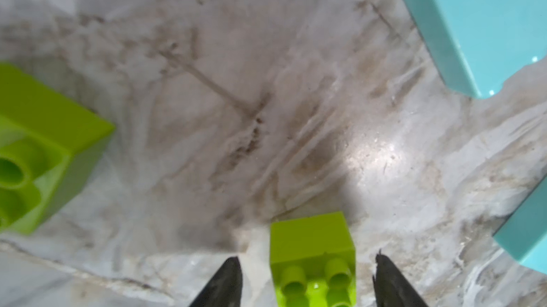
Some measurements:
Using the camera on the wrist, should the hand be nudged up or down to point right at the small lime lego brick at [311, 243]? Up.
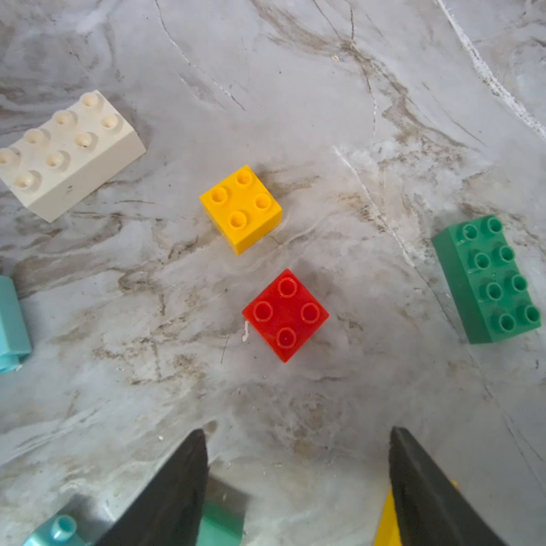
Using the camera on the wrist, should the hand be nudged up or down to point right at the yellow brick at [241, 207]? Up.
